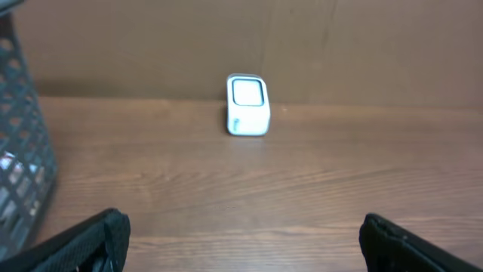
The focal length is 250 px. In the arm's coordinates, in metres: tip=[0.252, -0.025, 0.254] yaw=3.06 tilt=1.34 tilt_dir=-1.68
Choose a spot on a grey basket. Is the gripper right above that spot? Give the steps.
Grey basket: pixel (27, 161)
Spot straight below the gripper: below the picture
Error right in the picture ≈ -0.241 m
Error up in the picture ≈ 0.153 m
Picture right, in the arm's axes = (cos(yaw), sin(yaw)) = (cos(3.06), sin(3.06)) = (-0.997, 0.082)
Picture up, in the arm's axes = (-sin(yaw), cos(yaw)) = (-0.082, -0.997)
Move = error right · picture right + error up · picture up = -0.241 · (-0.997, 0.082) + 0.153 · (-0.082, -0.997) = (0.228, -0.172) m
New position = tip + move = (0.252, -0.025) + (0.228, -0.172) = (0.480, -0.197) m
Distance to move = √(0.228² + (-0.172)²) = 0.286 m
Lined up (within 0.02 m)? 0.286 ≥ 0.02, so no
